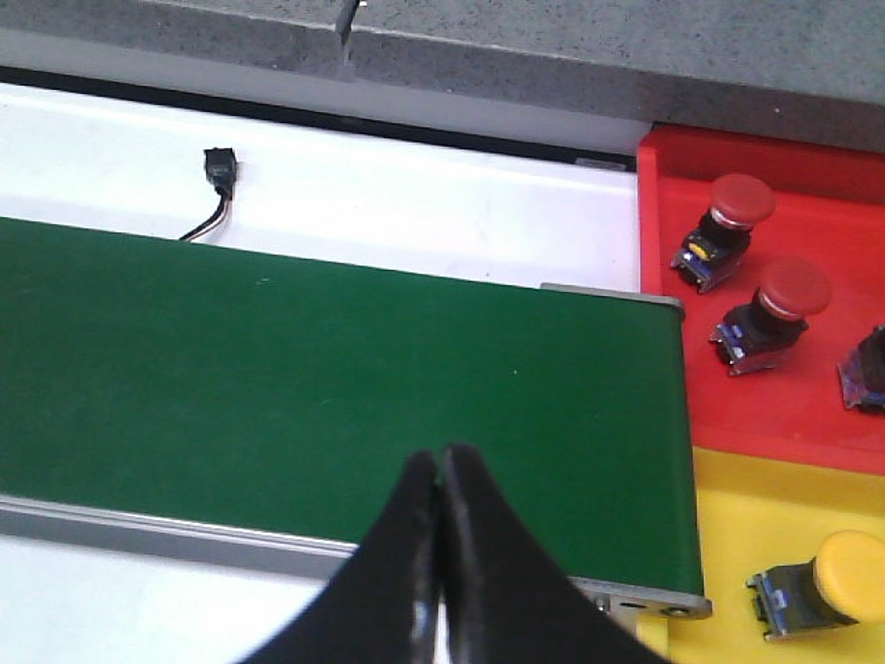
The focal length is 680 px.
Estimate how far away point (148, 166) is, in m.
0.501
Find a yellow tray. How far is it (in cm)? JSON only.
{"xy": [766, 512], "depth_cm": 37.5}
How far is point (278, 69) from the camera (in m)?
0.486
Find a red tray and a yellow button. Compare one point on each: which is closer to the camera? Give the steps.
Red tray: pixel (784, 414), depth ~ 40.9 cm
Yellow button: pixel (849, 563), depth ~ 28.8 cm
Compare the depths: 28.8 < 40.9
Closer to the camera: yellow button
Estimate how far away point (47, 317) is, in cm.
34.6
